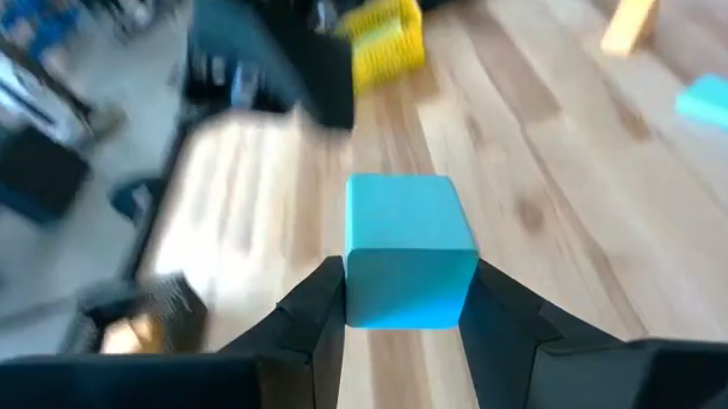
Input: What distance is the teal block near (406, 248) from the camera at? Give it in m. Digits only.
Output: 0.082
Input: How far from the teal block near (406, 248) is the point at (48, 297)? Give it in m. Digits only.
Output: 3.329
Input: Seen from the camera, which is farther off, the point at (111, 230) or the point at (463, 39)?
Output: point at (111, 230)
